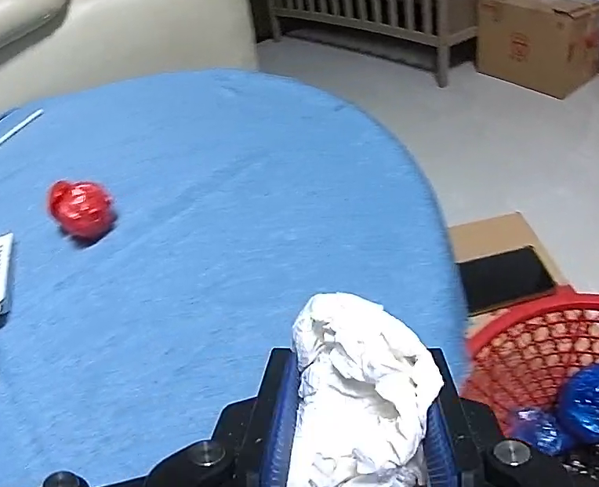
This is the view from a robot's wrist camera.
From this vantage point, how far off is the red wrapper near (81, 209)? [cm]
Approximately 37.5 cm.
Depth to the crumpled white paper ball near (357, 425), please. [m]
The camera is 0.098 m from the crumpled white paper ball near (357, 425).
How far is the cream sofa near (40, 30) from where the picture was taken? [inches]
I'd estimate 27.4 in.
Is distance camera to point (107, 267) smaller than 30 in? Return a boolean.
true
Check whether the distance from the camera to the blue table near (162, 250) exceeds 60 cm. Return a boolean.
false
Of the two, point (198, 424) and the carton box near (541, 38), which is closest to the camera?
Point (198, 424).
